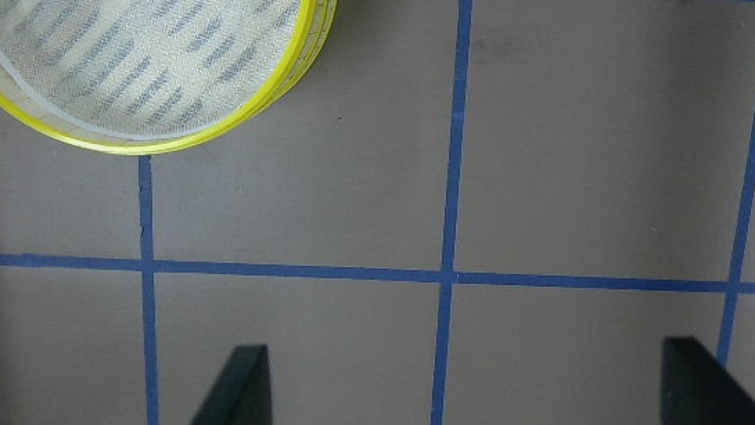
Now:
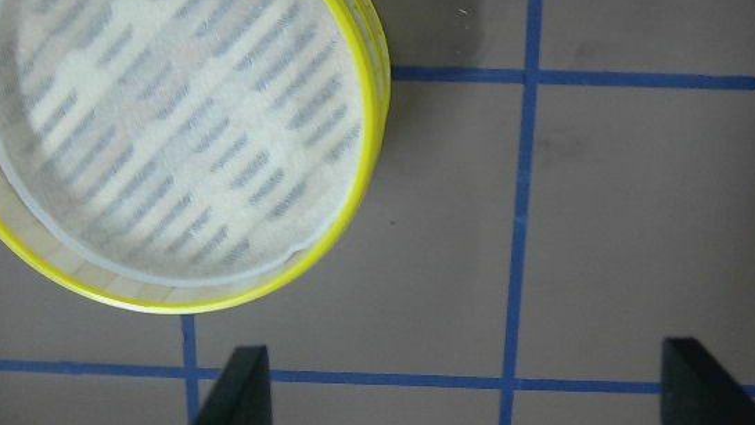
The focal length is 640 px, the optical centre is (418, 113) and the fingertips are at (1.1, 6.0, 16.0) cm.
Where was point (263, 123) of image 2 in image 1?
out of view
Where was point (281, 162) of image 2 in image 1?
[233, 27]
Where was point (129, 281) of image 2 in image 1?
[89, 132]
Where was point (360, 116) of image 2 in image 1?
out of view
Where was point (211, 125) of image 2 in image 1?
out of view
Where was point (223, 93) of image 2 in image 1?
out of view
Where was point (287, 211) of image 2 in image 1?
[237, 73]
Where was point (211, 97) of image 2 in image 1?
out of view
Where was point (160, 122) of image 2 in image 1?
out of view
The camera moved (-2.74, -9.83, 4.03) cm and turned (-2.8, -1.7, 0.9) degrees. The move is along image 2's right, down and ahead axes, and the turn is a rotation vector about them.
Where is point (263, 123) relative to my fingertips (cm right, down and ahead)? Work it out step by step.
In image 1: out of view, so can't triangulate
Estimated depth ≈ 35.4 cm
Right of the camera = (x - centre x) * depth / focal length = (263 - 418) * 35.4 / 640 = -8.6 cm
Down from the camera = (y - centre y) * depth / focal length = (123 - 113) * 35.4 / 640 = 0.6 cm
From the fingertips = (right, down, depth) - fingertips = (-8.6, 0.6, 35.4) - (1.1, 6.0, 16.0) = (-9.7, -5.4, 19.4) cm
Would the fingertips close on that exact spot? no
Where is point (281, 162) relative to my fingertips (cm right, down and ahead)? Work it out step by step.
In image 1: (233, 27)
Lens distortion: small
Without the rotation = (233, 27) rotated by (2.8, 1.7, -0.9) degrees = (251, -1)
Parallax in y = -1 - 162 = -163 px
Pixels from centre = -1 - 113 = -114 px
Depth = (focal length * move down - pixels from centre * move ahead) / parallax = (640 * (-9.83) - (-114) * 4.03) / (-163) = (-6291.2 - (-459.42)) / (-163) = -5831.78 / (-163) = 35.8 cm
Right of the camera = (x - centre x) * depth / focal length = (281 - 418) * 35.8 / 640 = -7.7 cm
Down from the camera = (y - centre y) * depth / focal length = (162 - 113) * 35.8 / 640 = 2.7 cm
From the fingertips = (right, down, depth) - fingertips = (-7.7, 2.7, 35.8) - (1.1, 6.0, 16.0) = (-8.8, -3.3, 19.8) cm
Would the fingertips close on that exact spot? no
